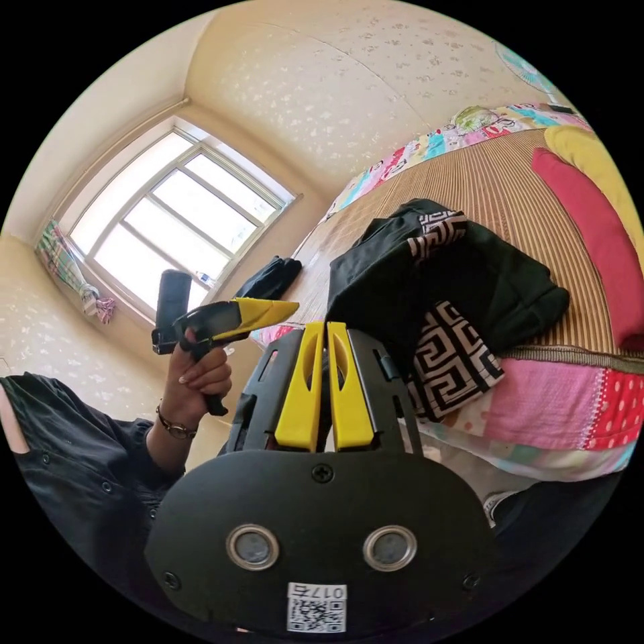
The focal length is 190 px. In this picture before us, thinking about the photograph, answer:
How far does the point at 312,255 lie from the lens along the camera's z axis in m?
0.846

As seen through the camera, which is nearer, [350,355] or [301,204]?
[350,355]

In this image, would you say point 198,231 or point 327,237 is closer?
point 327,237

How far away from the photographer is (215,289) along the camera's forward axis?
56.16 inches

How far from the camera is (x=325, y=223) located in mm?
1100

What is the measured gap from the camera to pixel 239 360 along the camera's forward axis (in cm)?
151.8

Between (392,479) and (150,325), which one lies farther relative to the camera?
(150,325)

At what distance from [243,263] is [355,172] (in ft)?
4.386

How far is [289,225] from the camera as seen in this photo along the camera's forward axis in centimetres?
164.5

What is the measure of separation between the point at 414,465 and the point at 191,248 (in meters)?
1.997

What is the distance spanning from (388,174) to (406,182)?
357 mm

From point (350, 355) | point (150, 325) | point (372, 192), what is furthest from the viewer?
point (150, 325)

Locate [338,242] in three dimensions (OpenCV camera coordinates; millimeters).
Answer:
(74, -326, 673)

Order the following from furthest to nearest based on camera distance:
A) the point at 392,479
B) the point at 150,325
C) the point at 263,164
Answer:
1. the point at 263,164
2. the point at 150,325
3. the point at 392,479

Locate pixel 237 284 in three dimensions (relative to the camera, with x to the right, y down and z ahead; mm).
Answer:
(-699, -372, 1502)

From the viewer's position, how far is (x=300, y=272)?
821 millimetres

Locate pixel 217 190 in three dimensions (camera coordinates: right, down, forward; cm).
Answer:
(-105.6, -142.2, 146.0)

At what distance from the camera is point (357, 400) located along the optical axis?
0.072 metres

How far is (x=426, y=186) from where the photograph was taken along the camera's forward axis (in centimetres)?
41.1

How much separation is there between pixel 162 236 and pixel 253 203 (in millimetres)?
1003

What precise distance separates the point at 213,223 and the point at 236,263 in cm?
54.8

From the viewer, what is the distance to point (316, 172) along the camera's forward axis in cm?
155.1

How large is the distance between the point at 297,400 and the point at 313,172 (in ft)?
7.297
